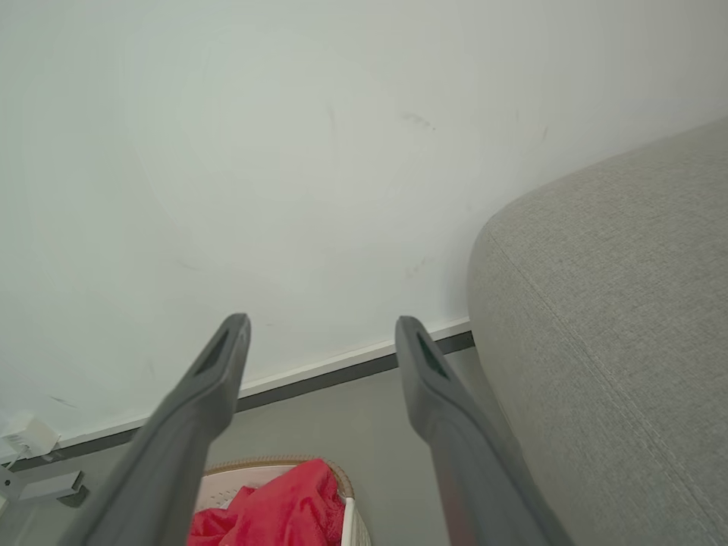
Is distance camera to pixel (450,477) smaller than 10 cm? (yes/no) yes
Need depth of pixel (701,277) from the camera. 24.6 cm
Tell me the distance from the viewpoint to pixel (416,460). 57.3 cm
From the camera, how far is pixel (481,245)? 44.6 cm
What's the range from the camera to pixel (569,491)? 26.2 cm
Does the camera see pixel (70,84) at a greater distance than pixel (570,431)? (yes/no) yes
